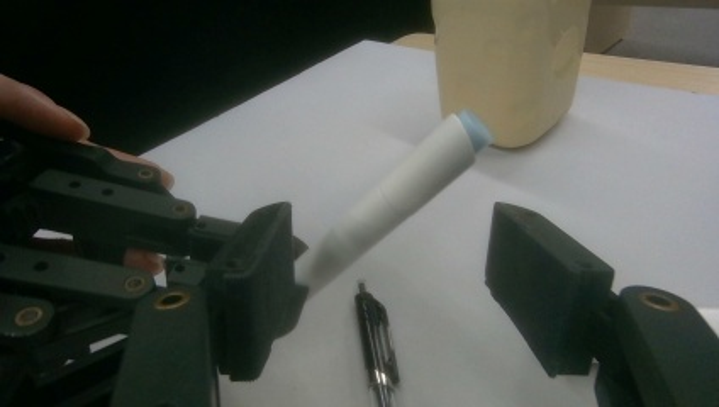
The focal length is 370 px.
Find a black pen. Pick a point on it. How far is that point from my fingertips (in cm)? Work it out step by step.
Where the fingertips would meet: at (388, 225), depth: about 11.2 cm
Black pen: at (379, 348), depth: about 17.9 cm
Forward = object depth - fingertip depth = 17.9 - 11.2 = 6.7 cm
Right of the fingertips: about 0.1 cm
Down from the fingertips: about 6.4 cm
Straight-line distance = sqrt(forward^2 + right^2 + down^2) = sqrt(6.7^2 + 0.1^2 + 6.4^2) = 9.3 cm
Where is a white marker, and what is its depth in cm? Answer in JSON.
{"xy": [440, 158], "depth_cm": 9.0}
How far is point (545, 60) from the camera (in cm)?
23.3
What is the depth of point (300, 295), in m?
0.12
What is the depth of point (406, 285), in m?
0.21
